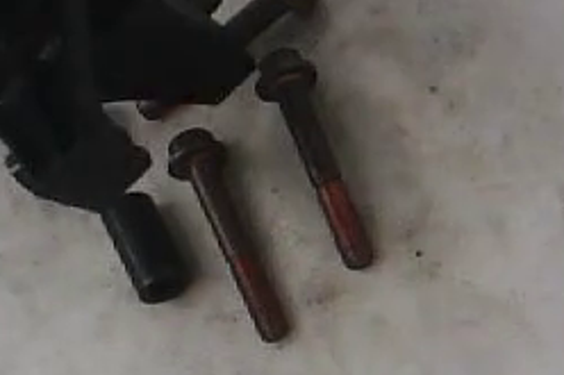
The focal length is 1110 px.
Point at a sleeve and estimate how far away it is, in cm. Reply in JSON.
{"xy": [146, 246], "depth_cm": 35.8}
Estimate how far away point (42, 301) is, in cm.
38.9
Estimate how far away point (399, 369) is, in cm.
33.4
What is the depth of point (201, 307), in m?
0.364
